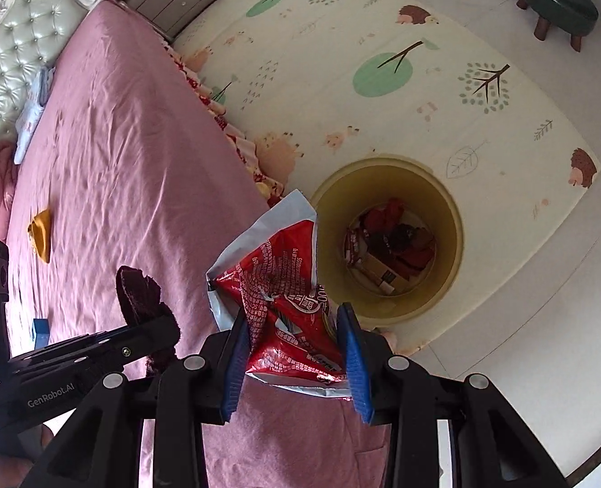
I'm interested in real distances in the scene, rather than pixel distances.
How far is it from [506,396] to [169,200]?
911 mm

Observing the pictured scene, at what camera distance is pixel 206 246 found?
0.946 feet

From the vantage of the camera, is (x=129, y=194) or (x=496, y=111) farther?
(x=496, y=111)

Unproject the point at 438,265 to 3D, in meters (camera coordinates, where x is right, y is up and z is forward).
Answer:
(0.306, -0.048, 0.559)

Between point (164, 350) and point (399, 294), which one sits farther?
point (399, 294)

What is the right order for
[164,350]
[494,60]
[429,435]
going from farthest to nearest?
[494,60], [164,350], [429,435]

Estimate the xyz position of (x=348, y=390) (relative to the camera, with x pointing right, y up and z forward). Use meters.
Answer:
(0.022, -0.065, 0.111)

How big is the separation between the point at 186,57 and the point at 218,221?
125.8 centimetres

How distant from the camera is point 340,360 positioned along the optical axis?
0.110 metres

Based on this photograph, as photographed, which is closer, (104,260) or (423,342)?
(104,260)

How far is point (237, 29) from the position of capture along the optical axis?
3.174ft

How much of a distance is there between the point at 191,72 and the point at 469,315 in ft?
4.067

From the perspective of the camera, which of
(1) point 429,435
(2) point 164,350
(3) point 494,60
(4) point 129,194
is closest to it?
(1) point 429,435

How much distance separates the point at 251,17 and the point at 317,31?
1.326 ft

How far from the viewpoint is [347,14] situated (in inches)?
30.35

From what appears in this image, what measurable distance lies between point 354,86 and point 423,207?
45.8cm

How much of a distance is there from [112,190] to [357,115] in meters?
0.671

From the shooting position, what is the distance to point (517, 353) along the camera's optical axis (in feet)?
1.751

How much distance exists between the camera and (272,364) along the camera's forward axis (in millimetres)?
110

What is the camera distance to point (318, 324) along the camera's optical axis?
11.2 centimetres

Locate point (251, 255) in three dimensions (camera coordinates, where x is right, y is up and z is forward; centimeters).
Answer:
(-2.1, -0.5, 11.5)

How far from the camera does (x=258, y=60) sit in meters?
0.893

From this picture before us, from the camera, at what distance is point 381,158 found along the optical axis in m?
0.443
